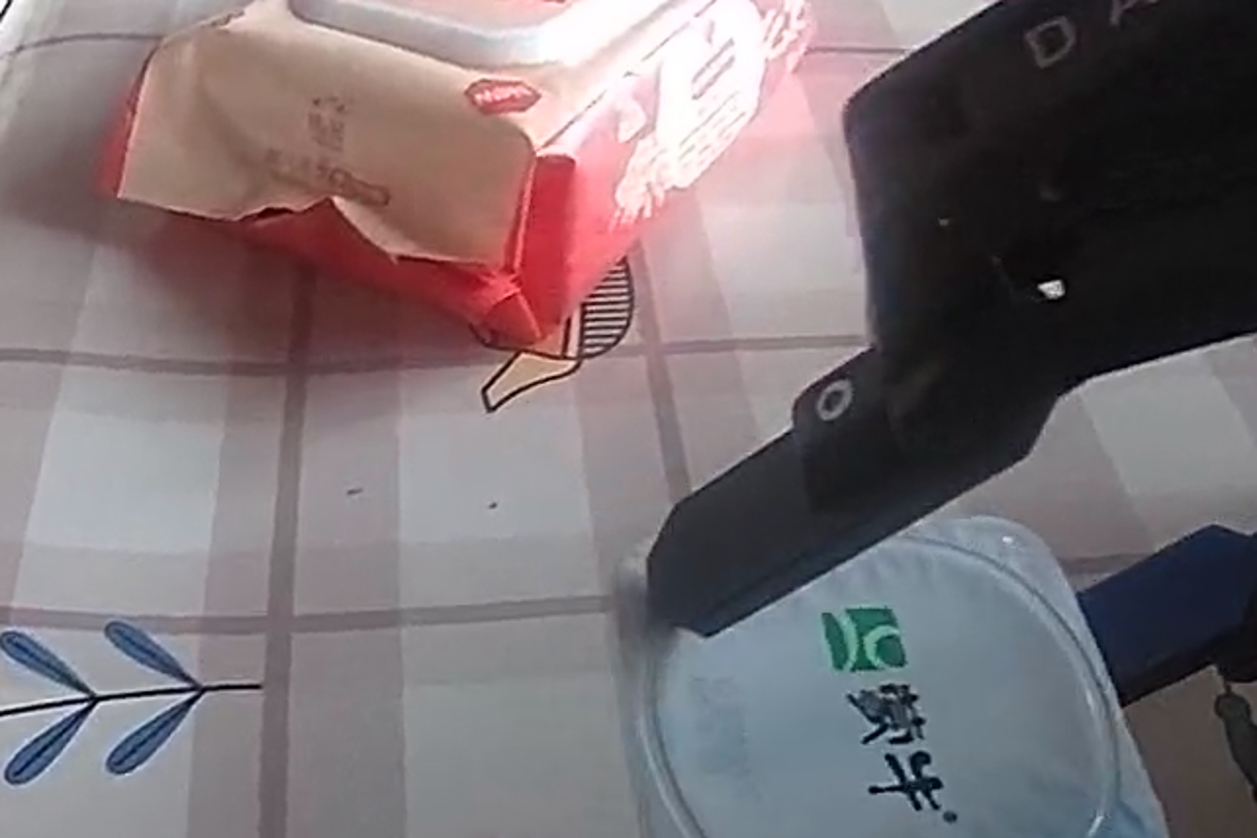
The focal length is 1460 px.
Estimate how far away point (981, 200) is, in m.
0.133
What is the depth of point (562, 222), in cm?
30.0
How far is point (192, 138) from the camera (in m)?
0.303
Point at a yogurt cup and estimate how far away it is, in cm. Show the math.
Pixel: (876, 772)
Opposite edges: (648, 831), (1130, 743)
Size in pixels = sqrt((1130 - 648)^2 + (831 - 743)^2) = 490 px
Real size ≈ 6.0 cm
Depth = focal length * real size / size in pixels = 1460 * 6.0 / 490 = 17.9 cm
